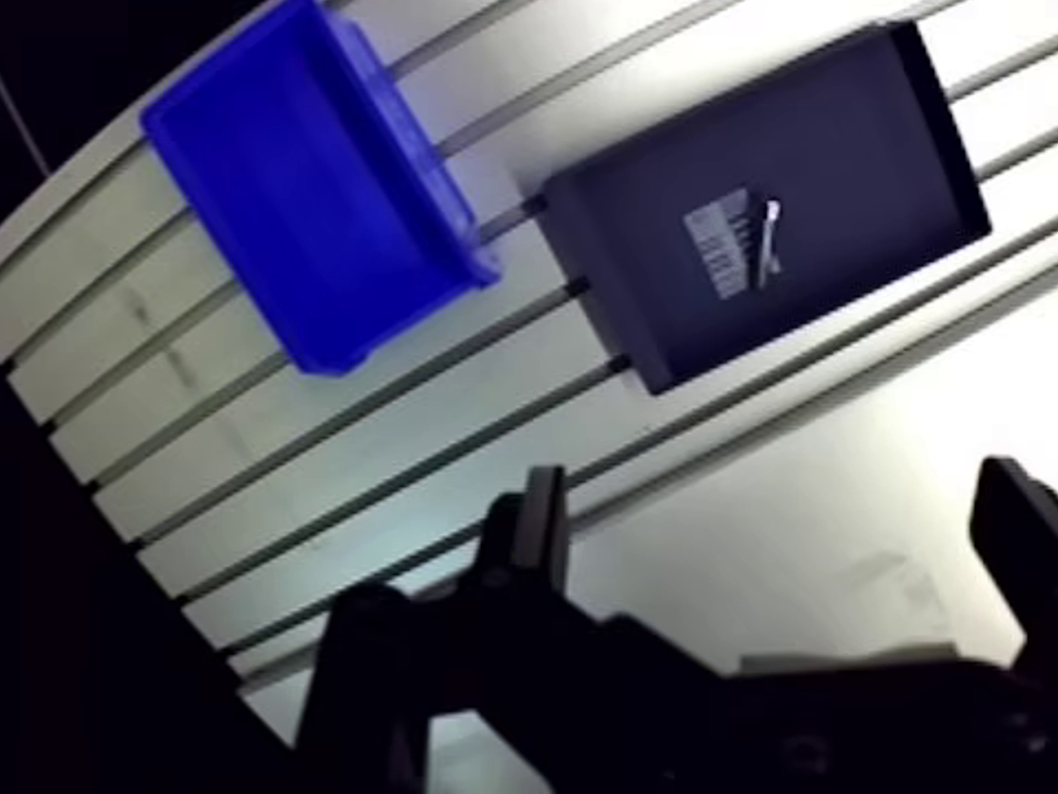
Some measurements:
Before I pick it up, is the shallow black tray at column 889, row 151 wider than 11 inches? No.
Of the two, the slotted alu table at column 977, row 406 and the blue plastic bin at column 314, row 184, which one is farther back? The slotted alu table.
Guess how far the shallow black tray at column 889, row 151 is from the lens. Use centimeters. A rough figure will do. 43 centimeters.
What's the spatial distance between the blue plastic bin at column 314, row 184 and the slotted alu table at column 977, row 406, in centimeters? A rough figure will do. 40 centimeters.
